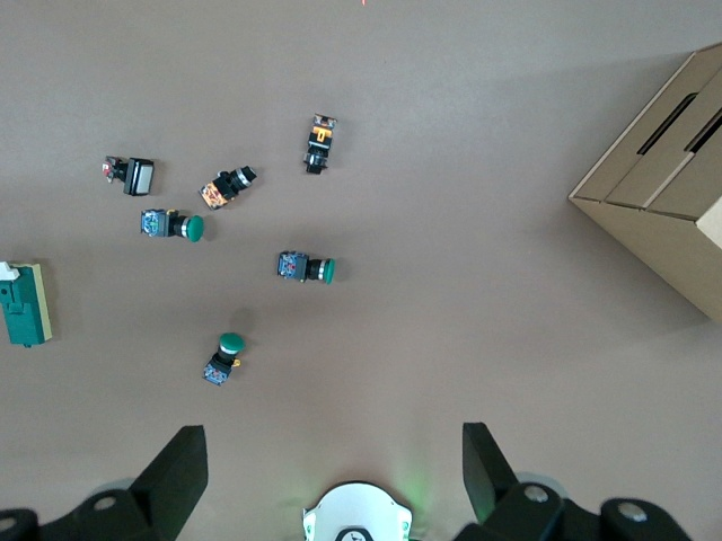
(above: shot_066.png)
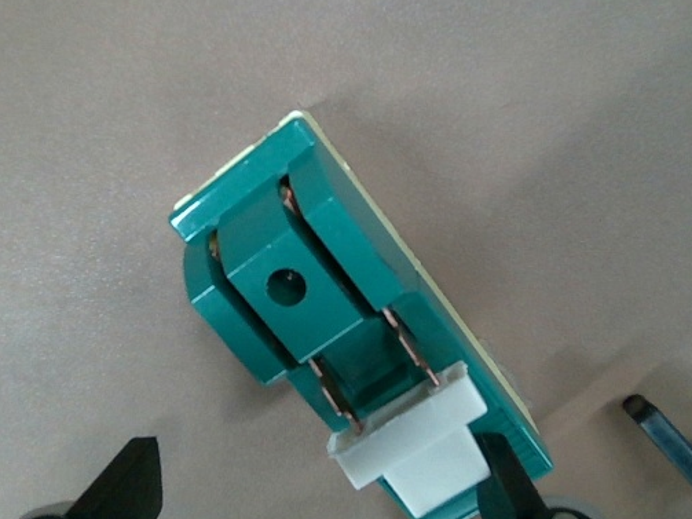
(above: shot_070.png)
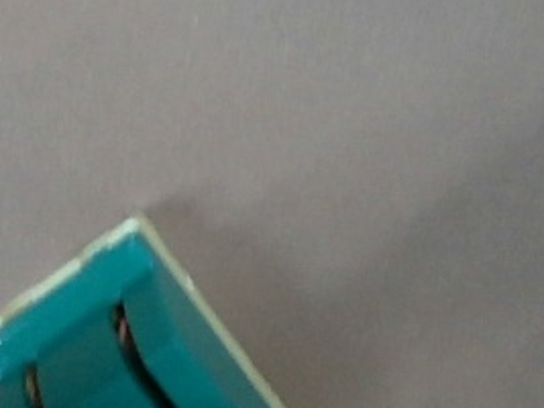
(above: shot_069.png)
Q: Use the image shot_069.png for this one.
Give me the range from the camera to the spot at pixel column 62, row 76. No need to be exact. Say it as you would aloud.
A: eighteen centimetres
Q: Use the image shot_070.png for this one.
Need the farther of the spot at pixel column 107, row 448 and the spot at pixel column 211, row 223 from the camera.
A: the spot at pixel column 107, row 448
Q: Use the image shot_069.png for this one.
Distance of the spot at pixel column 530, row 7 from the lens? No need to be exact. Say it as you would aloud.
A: nineteen centimetres
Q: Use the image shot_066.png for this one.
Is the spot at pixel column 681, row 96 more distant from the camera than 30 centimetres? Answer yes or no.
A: yes
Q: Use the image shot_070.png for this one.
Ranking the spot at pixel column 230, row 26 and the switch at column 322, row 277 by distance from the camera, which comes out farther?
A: the spot at pixel column 230, row 26
